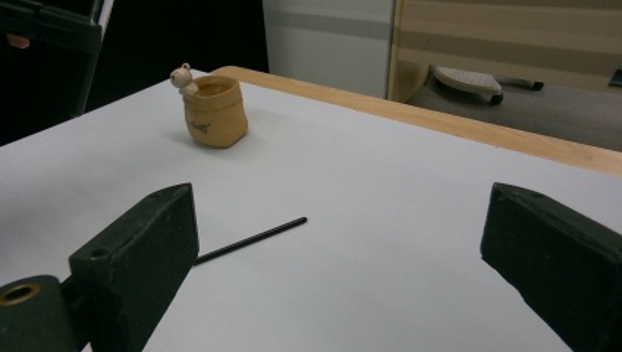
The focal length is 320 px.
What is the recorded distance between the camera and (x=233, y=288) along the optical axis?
26.6 centimetres

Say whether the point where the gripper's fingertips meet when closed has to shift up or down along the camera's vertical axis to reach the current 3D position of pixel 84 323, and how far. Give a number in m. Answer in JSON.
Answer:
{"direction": "down", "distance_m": 0.020}

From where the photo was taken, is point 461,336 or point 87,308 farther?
point 461,336

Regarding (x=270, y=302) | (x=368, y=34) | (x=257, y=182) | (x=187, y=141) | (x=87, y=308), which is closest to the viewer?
(x=87, y=308)

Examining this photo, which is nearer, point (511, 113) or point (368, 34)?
point (368, 34)

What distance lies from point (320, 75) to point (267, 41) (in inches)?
14.14

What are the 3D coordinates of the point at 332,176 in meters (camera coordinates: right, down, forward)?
(0.026, 0.001, 0.376)

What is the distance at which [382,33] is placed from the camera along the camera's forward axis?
144.6cm

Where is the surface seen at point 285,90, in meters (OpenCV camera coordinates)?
(-0.049, -0.167, 0.622)

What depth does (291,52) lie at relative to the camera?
5.768 ft

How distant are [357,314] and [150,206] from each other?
0.208 metres

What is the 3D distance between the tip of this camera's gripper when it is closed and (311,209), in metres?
0.225

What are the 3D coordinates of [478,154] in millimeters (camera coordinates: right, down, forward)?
(208, -26, 393)

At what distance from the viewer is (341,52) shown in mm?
1605

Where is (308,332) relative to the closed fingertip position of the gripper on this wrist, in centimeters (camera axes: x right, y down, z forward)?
(-1.0, 10.9, 12.2)

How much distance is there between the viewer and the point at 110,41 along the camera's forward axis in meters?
1.113

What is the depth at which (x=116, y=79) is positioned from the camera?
1.171 metres

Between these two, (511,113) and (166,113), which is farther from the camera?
(511,113)

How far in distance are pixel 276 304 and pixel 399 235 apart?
0.425ft

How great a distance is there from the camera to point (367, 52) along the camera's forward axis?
1532mm

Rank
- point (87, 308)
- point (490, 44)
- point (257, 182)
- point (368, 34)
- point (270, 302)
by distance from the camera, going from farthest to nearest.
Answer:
1. point (368, 34)
2. point (490, 44)
3. point (257, 182)
4. point (270, 302)
5. point (87, 308)

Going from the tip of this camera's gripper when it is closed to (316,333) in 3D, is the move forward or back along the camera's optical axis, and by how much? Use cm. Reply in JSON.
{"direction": "forward", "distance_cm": 12.0}

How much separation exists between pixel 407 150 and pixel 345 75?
1.358 m

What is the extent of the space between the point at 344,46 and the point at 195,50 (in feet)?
2.299

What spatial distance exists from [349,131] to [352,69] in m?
1.277

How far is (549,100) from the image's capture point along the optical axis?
1.776m

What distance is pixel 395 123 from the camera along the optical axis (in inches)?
18.28
